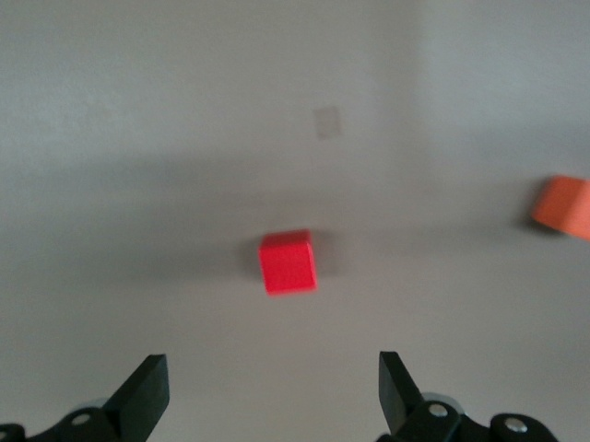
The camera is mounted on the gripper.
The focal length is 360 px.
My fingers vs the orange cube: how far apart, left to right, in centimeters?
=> right 26.1
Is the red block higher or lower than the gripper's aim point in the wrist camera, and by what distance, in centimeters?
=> up 1.3
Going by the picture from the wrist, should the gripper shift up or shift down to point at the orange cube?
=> up
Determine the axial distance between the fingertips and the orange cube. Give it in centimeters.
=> 17.7
